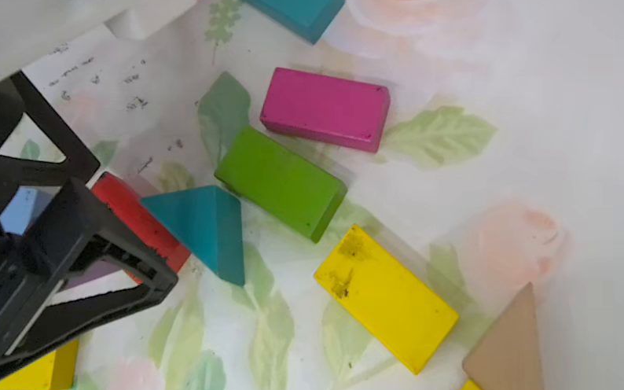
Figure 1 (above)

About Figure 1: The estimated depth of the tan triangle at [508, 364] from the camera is 20 centimeters.
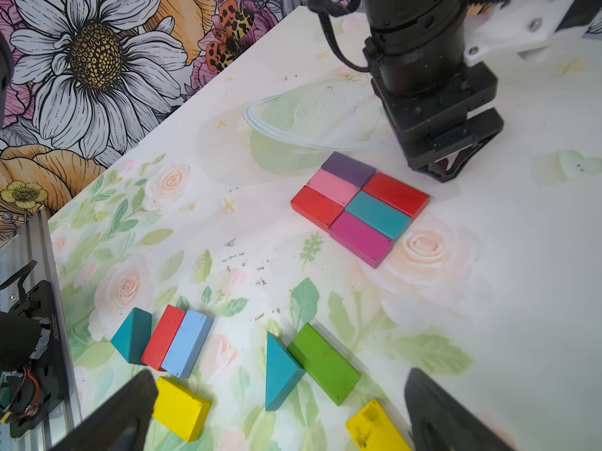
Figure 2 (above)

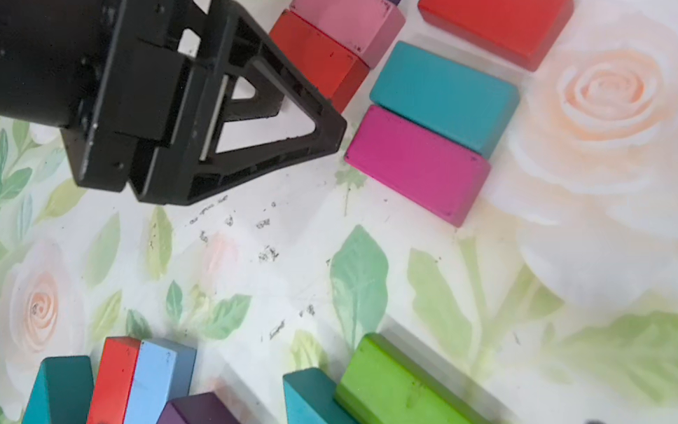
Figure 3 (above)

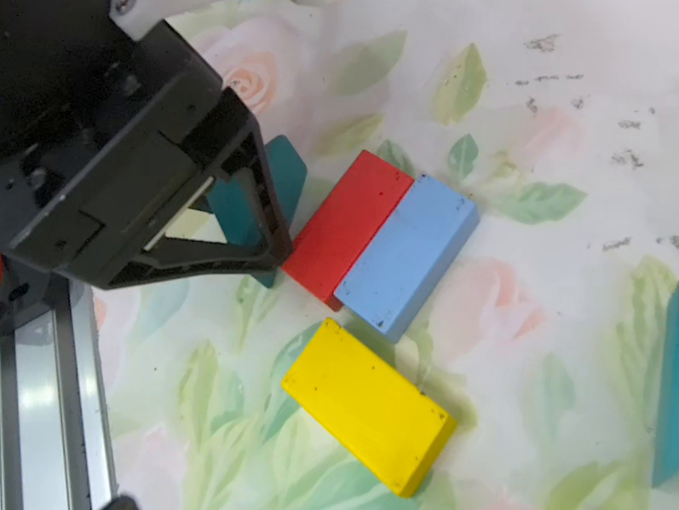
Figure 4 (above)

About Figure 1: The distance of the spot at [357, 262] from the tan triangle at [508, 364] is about 7 centimeters.
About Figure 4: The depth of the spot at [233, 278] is 26 centimeters.
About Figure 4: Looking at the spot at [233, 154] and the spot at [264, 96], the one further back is the spot at [264, 96].
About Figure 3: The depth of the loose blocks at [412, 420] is 19 centimeters.
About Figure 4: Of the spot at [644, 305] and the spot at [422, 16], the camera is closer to the spot at [644, 305].
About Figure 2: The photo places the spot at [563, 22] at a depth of 19 centimeters.
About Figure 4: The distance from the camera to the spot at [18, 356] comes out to 29 centimeters.
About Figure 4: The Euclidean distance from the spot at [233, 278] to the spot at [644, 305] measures 17 centimeters.
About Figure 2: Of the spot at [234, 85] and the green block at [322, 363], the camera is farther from the spot at [234, 85].
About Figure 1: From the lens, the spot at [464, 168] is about 25 centimeters away.
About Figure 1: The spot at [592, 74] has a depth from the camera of 24 centimeters.
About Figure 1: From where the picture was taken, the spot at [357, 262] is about 23 centimeters away.
